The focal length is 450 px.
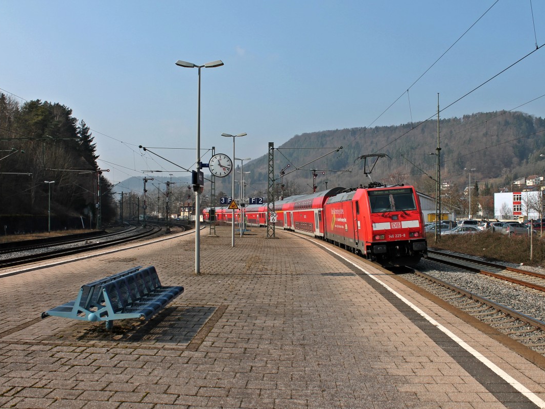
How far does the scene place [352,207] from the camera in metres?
17.8

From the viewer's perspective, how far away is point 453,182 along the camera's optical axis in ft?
212

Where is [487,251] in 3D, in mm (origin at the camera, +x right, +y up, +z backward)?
(10632, -2338, -22429)

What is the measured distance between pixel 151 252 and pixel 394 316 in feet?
48.2

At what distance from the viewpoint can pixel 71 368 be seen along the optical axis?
4839mm

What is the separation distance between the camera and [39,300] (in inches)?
340

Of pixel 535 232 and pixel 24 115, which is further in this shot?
pixel 24 115

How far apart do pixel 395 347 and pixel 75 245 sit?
27652 mm

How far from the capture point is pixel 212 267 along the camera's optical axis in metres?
14.3

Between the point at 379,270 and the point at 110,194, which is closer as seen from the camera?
the point at 379,270

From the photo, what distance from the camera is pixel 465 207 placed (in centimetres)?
7384

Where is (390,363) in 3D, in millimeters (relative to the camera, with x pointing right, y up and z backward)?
(1341, -1803, -5161)

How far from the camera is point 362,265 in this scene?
624 inches

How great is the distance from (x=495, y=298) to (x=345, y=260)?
7214mm

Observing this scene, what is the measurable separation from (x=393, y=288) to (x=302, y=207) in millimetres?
29565

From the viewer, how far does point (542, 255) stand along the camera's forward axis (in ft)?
60.7

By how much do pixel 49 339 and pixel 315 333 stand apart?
11.6 feet

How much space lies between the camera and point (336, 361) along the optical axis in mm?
5195

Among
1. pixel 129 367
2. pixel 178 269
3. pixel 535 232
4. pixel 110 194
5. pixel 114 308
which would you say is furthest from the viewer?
pixel 110 194

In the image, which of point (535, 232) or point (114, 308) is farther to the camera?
point (535, 232)

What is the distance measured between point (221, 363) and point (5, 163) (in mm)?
48139

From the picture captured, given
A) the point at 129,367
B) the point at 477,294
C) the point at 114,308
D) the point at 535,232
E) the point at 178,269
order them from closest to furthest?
the point at 129,367 → the point at 114,308 → the point at 477,294 → the point at 178,269 → the point at 535,232

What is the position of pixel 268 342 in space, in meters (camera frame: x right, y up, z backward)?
(-0.05, -1.79, -5.89)
